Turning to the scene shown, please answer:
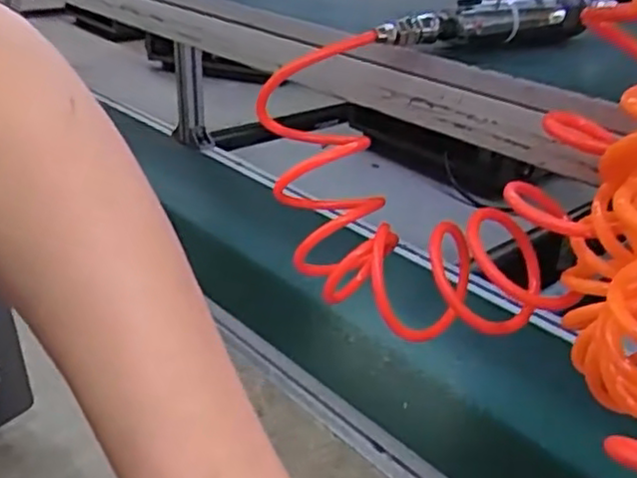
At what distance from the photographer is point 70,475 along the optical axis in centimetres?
68.5

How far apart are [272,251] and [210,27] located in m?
0.50

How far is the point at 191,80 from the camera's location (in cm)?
139.4

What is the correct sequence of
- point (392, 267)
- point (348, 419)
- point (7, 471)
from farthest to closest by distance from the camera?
point (392, 267)
point (348, 419)
point (7, 471)

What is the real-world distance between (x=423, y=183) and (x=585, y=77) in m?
0.79

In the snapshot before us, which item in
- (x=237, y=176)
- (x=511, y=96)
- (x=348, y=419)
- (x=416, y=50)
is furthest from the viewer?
(x=237, y=176)

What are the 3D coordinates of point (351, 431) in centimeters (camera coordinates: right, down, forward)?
(3.6, 20.5, 74.9)

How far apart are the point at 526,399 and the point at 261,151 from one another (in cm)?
81.3

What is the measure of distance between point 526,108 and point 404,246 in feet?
1.96

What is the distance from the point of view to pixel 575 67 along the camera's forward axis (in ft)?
2.02

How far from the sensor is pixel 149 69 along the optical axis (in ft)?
6.40

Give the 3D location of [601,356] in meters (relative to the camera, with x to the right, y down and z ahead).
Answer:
(0.157, 0.065, 0.386)

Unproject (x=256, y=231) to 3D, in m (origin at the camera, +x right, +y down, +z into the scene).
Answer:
(-0.108, -0.014, 1.219)

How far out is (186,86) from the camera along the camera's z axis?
54.87 inches

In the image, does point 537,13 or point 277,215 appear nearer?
point 537,13

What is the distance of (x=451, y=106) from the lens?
0.55 metres

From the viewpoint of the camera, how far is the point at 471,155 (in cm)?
133.0

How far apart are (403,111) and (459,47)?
68 mm

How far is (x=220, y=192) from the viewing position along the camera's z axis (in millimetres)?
1341

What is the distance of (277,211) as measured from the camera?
1205 mm

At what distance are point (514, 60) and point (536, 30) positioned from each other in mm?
33

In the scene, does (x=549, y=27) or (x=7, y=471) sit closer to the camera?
(x=549, y=27)
